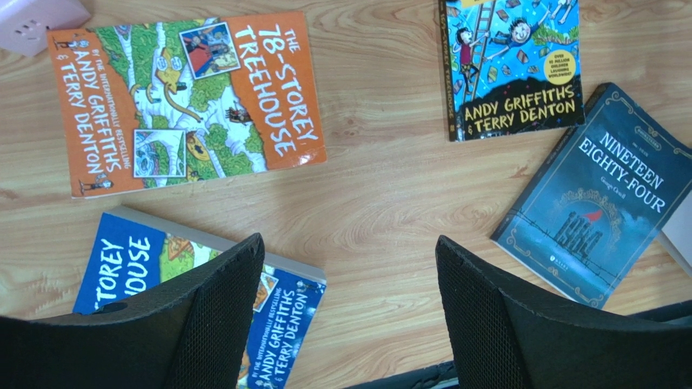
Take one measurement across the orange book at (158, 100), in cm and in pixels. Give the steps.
Physical span ~ 19.6 cm
Opposite edges: (62, 115), (313, 78)
Span in pixels = sqrt((313 - 62)**2 + (115 - 78)**2) = 254 px
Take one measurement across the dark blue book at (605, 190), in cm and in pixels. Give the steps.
Physical span ~ 21.3 cm
Opposite edges: (542, 279), (656, 121)
Span in pixels = sqrt((656 - 542)**2 + (279 - 121)**2) = 195 px
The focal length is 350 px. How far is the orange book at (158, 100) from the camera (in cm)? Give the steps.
Depth = focal length * physical span / span in pixels = 350 * 19.6 / 254 = 27.0 cm
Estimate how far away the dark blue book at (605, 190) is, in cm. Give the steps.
Depth = focal length * physical span / span in pixels = 350 * 21.3 / 195 = 38.2 cm
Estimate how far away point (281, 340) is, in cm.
33.2
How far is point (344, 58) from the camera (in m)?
0.330
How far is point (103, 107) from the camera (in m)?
0.272
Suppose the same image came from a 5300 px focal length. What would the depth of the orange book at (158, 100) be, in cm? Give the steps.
Depth = focal length * physical span / span in pixels = 5300 * 19.6 / 254 = 409.0 cm
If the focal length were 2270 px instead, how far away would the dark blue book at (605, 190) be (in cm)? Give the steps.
Depth = focal length * physical span / span in pixels = 2270 * 21.3 / 195 = 248.0 cm
